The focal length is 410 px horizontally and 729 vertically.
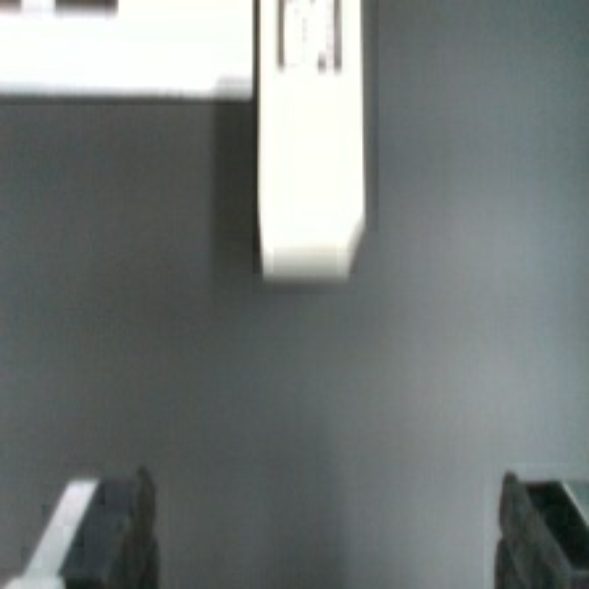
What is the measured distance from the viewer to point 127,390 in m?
0.15

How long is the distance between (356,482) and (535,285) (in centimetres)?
8.3

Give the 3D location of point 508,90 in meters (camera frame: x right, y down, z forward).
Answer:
(0.088, -0.047, 0.175)

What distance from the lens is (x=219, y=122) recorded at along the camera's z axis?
0.17 meters

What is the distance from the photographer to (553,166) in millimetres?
170

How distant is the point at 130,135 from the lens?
0.532 feet

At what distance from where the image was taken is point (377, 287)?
15.8 centimetres

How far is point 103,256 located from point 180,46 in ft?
0.19

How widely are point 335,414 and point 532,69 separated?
0.12 m

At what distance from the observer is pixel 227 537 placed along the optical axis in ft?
0.47

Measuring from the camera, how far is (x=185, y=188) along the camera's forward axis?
160 mm

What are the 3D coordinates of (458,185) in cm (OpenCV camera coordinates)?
(6.4, -2.4, 16.7)

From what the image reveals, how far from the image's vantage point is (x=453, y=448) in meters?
0.15

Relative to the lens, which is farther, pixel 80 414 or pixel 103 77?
pixel 103 77

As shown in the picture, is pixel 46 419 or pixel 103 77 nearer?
pixel 46 419

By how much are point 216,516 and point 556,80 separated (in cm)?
17.0

